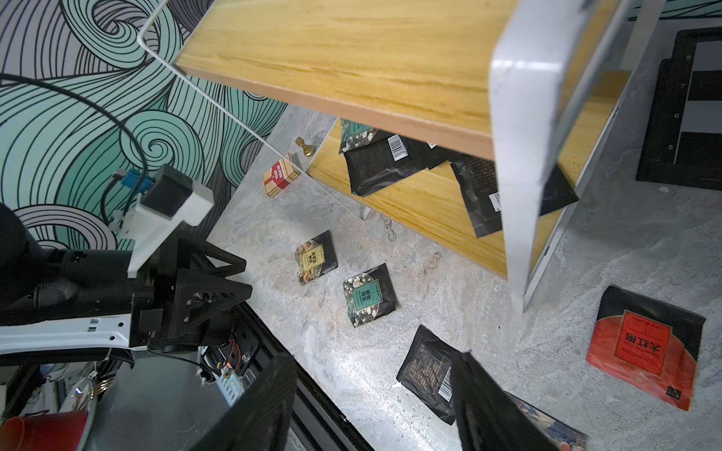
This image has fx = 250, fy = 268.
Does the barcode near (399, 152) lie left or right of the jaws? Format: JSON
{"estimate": "right"}
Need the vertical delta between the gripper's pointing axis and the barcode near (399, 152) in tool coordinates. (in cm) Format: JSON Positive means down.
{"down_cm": -2.7}
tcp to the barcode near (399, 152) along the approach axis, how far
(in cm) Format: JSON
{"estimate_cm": 22.2}
